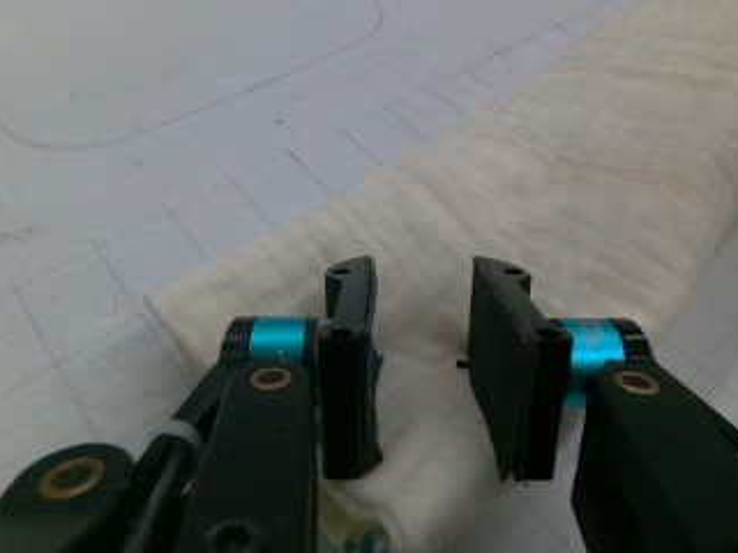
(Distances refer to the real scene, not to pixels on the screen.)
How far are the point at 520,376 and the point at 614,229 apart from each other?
8.0 cm

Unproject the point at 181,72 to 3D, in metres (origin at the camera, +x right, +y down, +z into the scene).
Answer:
(-0.063, -0.069, 0.169)

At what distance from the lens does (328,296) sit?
3.71 inches

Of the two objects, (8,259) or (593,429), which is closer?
(593,429)

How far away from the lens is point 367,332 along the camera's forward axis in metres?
0.075

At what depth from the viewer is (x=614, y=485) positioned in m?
0.062

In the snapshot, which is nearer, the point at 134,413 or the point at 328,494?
the point at 328,494

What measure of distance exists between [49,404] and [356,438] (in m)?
0.071

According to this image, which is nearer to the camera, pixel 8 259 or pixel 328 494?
pixel 328 494

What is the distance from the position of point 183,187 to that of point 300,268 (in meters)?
0.053

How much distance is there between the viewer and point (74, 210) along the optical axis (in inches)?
5.23

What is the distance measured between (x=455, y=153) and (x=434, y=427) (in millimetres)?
92

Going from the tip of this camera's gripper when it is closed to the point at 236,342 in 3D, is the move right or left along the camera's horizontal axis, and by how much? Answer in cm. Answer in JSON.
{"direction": "left", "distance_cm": 3.2}

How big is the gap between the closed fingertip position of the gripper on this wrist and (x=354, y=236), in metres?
0.024

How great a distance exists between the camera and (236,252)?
0.119 m

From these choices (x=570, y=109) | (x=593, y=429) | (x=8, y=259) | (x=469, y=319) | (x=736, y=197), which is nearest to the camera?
(x=593, y=429)

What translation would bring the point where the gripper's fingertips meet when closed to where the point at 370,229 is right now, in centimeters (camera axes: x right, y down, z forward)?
(-1.0, -1.9, 1.0)

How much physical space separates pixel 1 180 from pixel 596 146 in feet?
0.582

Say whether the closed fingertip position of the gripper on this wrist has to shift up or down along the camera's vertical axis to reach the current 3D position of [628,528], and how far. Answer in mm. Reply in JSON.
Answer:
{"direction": "down", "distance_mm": 23}

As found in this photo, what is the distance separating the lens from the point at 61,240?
0.417ft

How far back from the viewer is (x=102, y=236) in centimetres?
12.9

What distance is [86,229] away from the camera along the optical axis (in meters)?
0.130

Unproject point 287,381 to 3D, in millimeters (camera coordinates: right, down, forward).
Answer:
(-12, 15, 71)

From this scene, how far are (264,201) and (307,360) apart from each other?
0.237 ft

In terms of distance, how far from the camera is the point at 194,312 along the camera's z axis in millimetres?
104

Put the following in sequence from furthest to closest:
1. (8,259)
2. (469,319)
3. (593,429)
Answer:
(8,259) → (469,319) → (593,429)

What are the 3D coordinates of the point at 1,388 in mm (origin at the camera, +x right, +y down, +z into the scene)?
(-78, 24, 106)
